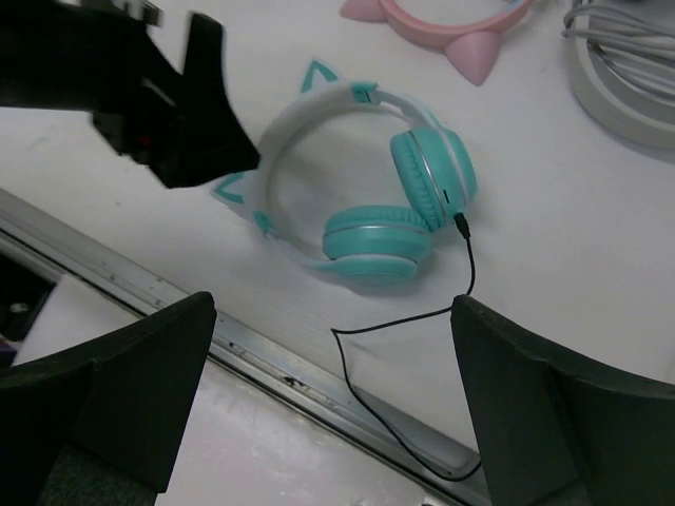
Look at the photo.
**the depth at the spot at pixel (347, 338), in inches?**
14.6 inches, roughly.

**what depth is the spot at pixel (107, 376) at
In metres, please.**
Maybe 0.084 metres.

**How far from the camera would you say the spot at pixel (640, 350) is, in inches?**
It's roughly 13.0 inches from the lens.

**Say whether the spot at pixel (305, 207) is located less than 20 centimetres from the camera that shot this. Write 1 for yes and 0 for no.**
0

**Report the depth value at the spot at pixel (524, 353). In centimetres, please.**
8.9 centimetres, roughly.

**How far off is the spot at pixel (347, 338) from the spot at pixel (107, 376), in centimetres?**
Straight line: 29.6 centimetres.

